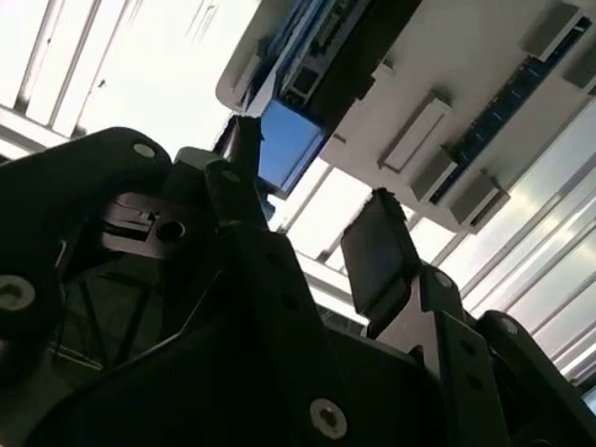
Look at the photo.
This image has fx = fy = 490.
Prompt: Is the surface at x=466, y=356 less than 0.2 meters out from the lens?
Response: yep

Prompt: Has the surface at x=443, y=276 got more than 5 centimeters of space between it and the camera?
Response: yep

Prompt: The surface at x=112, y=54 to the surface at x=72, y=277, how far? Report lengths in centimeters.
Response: 25.2 centimeters

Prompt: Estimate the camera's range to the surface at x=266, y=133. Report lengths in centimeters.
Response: 16.2 centimeters

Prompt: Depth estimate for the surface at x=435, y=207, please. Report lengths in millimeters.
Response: 356 millimeters

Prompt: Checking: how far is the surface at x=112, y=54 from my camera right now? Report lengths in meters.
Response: 0.300 meters

